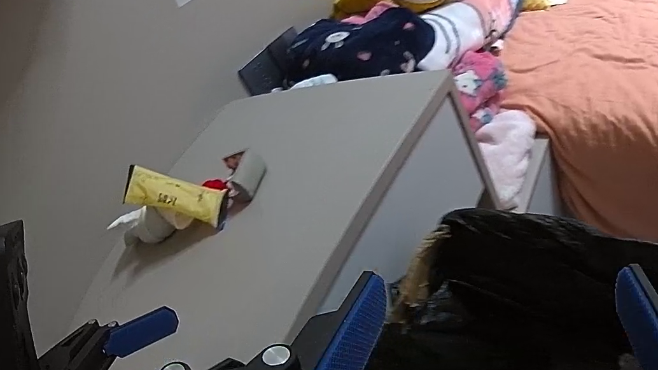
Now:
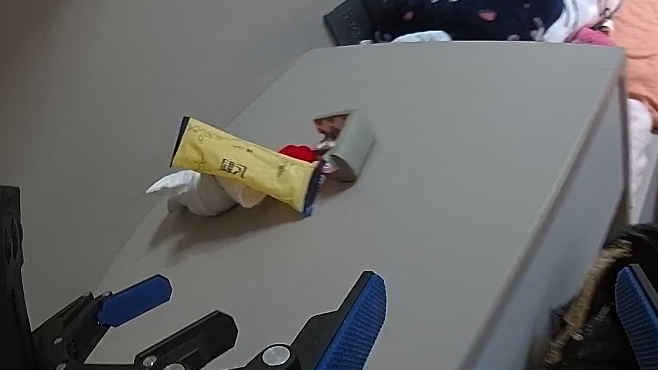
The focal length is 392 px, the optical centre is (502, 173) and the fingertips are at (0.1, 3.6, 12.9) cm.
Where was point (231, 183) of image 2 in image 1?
[167, 211]
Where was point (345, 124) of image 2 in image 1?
[241, 159]
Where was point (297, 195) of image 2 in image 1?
[212, 215]
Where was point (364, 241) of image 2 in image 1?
[260, 244]
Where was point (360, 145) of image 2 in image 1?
[253, 173]
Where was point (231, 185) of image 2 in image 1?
[167, 212]
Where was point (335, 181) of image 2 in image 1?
[239, 202]
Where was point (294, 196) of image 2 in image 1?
[210, 215]
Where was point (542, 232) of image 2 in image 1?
[363, 221]
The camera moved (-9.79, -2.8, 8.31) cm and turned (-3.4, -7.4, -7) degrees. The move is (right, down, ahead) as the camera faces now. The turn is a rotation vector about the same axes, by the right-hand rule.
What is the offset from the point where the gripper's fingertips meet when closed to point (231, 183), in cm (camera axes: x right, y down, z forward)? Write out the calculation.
In image 1: (167, 211)
Lens distortion: too large to triangulate
Estimated depth ≈ 26.7 cm
Right of the camera ≈ -22.4 cm
Down from the camera ≈ 0.8 cm
Offset = (right, down, depth) - fingertips = (-22.4, 0.8, 26.7) - (0.1, 3.6, 12.9) = (-22.5, -2.8, 13.8) cm
Between the fingers? no
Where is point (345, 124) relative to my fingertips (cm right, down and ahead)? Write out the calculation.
In image 1: (241, 159)
Lens distortion: too large to triangulate
Estimated depth ≈ 29.3 cm
Right of the camera ≈ -12.6 cm
Down from the camera ≈ -3.9 cm
Offset = (right, down, depth) - fingertips = (-12.6, -3.9, 29.3) - (0.1, 3.6, 12.9) = (-12.7, -7.5, 16.4) cm
Between the fingers? no
